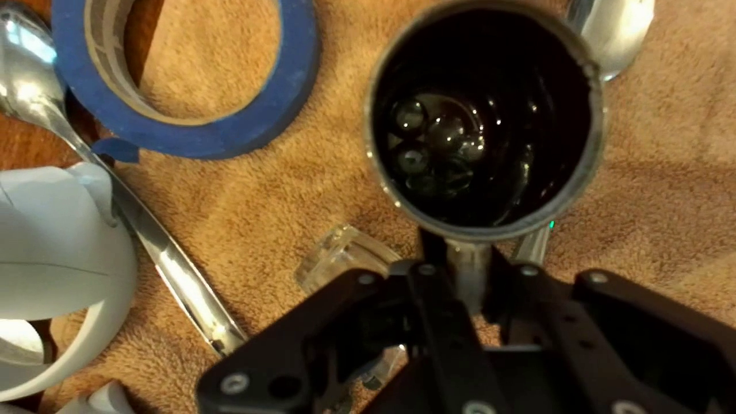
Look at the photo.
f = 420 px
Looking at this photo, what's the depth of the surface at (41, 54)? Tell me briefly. I'd estimate 18.9 cm.
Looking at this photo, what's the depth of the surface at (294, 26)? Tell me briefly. I'd estimate 17.8 cm.
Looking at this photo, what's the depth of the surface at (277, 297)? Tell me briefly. I'd estimate 20.9 cm.
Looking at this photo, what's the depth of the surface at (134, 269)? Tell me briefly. I'd estimate 19.3 cm.
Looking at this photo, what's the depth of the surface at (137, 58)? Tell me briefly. I'd estimate 20.1 cm.
